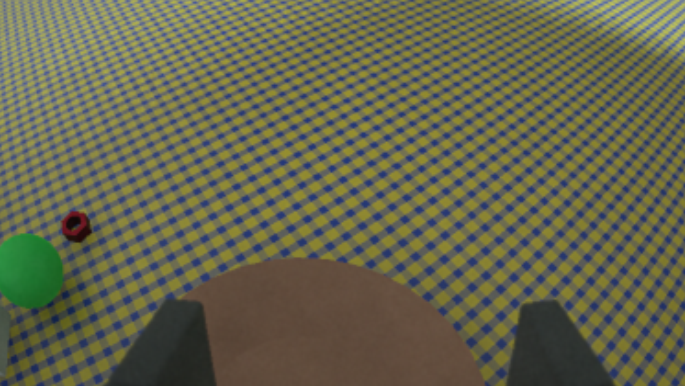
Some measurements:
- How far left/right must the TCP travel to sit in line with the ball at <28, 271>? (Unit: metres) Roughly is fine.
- left by 0.16m
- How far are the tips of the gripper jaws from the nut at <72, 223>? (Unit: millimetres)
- about 229mm
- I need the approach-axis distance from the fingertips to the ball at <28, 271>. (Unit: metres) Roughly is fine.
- about 0.09m
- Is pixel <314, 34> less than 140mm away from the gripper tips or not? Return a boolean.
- false
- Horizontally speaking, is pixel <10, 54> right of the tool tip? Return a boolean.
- false
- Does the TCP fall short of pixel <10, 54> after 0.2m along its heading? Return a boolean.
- true
